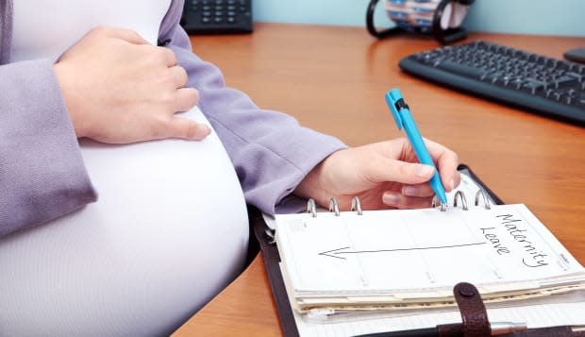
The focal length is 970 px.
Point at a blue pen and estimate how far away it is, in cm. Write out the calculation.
Location: (414, 138)
Edge pixels: (391, 90), (446, 204)
Size in pixels = sqrt((446 - 391)^2 + (204 - 90)^2) = 127 px
Real size ≈ 10.3 cm
Distance = focal length * real size / size in pixels = 970 * 10.3 / 127 = 78.7 cm
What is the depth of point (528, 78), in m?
1.049
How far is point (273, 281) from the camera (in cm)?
68.9
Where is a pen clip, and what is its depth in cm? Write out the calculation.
Location: (396, 106)
Edge pixels: (392, 89), (401, 129)
Size in pixels = sqrt((401 - 392)^2 + (129 - 89)^2) = 41 px
Real size ≈ 3.4 cm
Distance = focal length * real size / size in pixels = 970 * 3.4 / 41 = 80.4 cm
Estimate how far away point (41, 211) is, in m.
0.653
